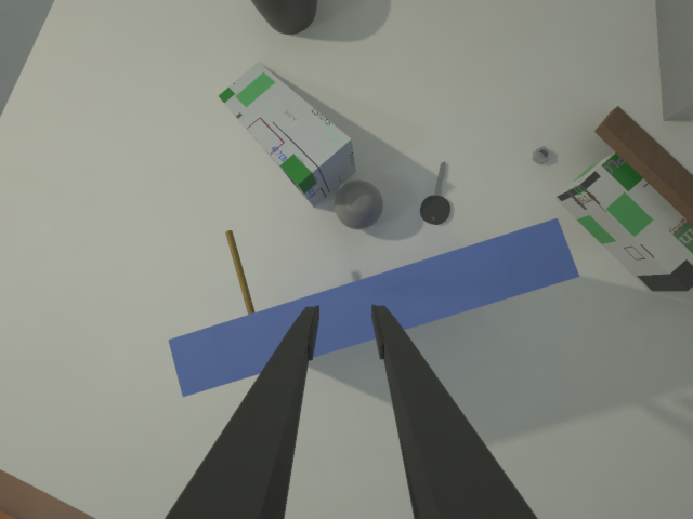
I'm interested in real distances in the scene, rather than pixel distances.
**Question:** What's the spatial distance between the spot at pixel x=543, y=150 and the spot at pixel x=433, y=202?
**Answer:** 4.2 inches

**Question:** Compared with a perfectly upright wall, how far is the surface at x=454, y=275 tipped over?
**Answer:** 90°

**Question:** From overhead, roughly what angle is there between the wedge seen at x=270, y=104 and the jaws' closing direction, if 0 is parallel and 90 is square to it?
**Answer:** 51°

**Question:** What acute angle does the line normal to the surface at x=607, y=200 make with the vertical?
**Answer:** 0°

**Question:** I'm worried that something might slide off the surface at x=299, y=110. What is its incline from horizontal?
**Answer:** 26°

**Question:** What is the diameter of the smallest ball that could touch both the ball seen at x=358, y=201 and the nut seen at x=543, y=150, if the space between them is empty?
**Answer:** 5.6 inches

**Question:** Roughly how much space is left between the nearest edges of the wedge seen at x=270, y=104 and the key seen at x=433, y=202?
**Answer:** 2.7 inches

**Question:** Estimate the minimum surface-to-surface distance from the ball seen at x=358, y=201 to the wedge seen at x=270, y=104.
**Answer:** 0.4 inches

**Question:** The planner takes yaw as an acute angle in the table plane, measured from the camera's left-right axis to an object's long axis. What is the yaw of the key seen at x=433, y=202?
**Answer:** 70°

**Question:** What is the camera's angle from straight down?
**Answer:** 6°

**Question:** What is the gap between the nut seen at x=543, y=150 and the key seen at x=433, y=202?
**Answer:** 3.1 inches

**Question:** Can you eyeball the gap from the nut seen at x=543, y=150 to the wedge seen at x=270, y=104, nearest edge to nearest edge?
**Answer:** 6.3 inches

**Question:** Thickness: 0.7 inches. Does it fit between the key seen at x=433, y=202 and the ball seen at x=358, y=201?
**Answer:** yes

